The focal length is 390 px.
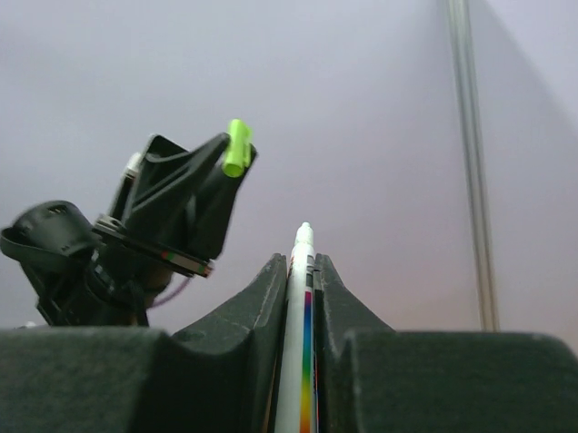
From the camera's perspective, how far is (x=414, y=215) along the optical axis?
82.9 cm

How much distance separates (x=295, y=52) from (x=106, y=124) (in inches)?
14.66

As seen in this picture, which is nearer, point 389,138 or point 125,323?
point 125,323

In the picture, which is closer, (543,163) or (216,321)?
(216,321)

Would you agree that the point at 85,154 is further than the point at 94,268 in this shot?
Yes

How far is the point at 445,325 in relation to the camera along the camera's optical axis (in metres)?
0.87

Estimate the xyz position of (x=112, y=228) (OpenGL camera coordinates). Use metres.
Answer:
(-0.107, -0.007, -0.245)

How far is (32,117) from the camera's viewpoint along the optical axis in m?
0.70

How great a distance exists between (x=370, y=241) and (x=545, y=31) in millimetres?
498

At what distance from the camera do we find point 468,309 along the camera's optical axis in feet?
2.89

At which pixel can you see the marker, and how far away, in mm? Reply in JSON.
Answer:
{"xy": [299, 299], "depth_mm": 116}

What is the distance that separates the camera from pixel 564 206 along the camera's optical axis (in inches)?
26.21

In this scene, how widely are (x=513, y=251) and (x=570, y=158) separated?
0.24 m

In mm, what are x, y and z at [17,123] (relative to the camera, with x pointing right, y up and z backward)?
(-460, 159, -692)

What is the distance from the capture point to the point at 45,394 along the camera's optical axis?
0.03 m

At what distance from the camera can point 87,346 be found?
0.115 ft

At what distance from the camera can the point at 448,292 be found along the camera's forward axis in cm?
86.4

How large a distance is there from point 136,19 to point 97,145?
235mm
